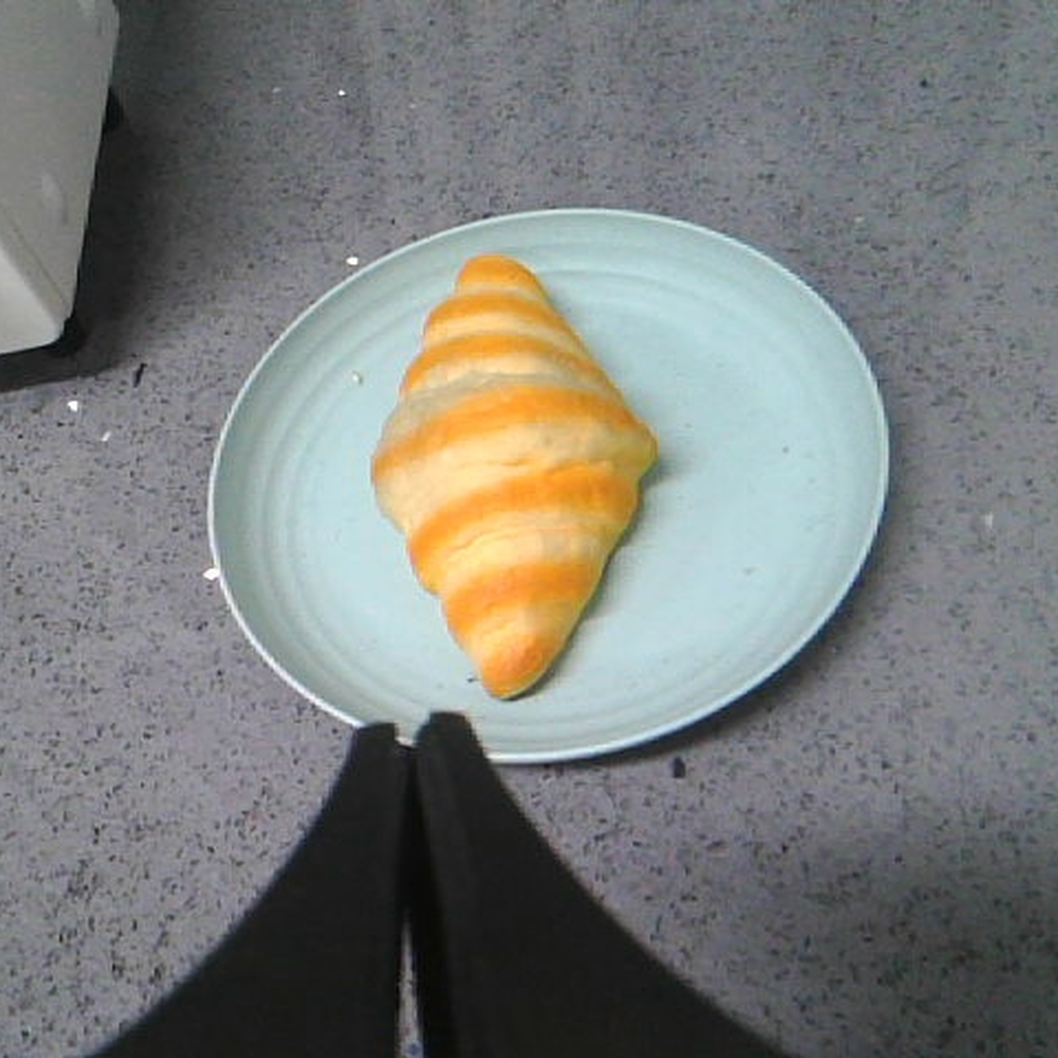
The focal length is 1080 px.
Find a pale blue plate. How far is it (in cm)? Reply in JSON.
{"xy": [728, 353], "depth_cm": 35.5}
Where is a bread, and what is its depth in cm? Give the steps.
Pixel: (512, 457)
Edges: (389, 420), (620, 536)
Apparent span = sqrt((620 - 389)^2 + (536 - 420)^2) = 258 px
True span ≈ 7.6 cm
Depth = focal length * true span / apparent span = 1080 * 7.6 / 258 = 31.8 cm
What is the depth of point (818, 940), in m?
0.258
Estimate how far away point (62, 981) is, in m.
0.290
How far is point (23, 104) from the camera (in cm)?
38.5
